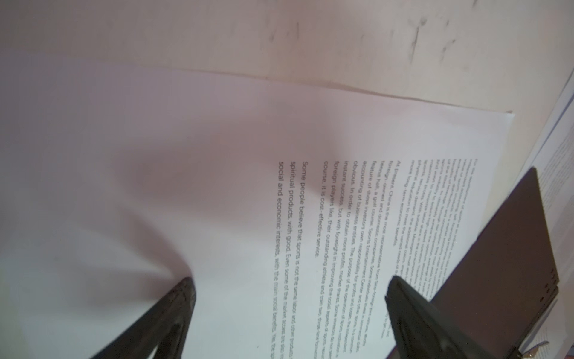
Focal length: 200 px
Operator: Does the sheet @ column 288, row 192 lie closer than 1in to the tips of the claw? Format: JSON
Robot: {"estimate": false}
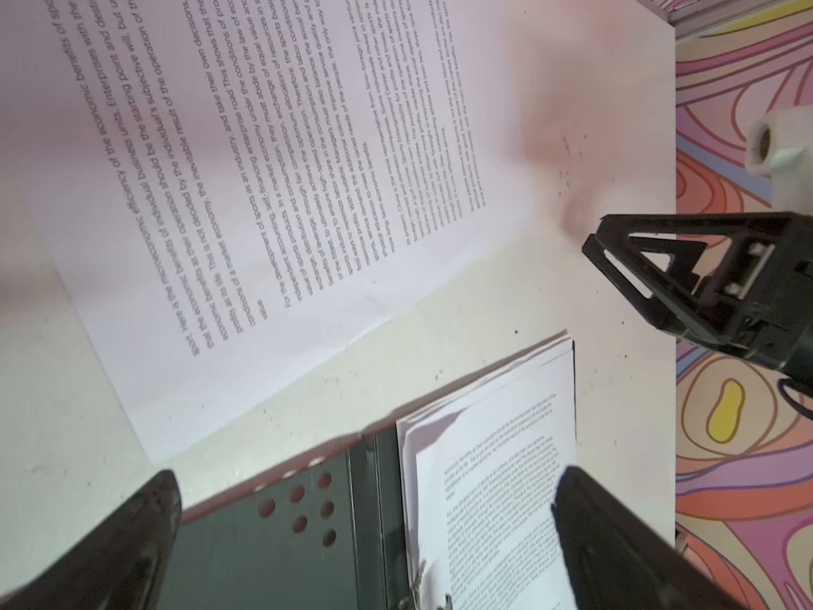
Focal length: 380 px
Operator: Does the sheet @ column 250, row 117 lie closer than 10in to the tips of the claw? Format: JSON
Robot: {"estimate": true}
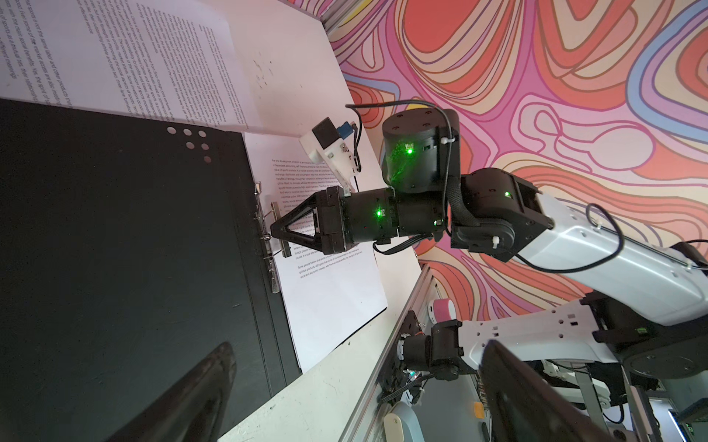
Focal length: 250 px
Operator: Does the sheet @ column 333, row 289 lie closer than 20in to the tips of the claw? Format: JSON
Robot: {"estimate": true}
